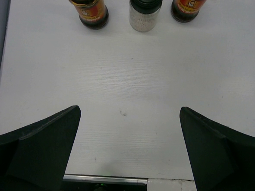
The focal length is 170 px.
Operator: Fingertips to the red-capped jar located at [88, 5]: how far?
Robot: 226 millimeters.
